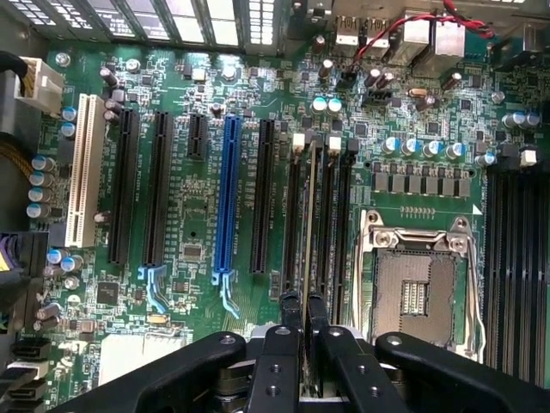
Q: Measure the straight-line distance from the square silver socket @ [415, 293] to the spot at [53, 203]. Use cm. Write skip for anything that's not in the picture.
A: Around 22.1 cm, point to point.
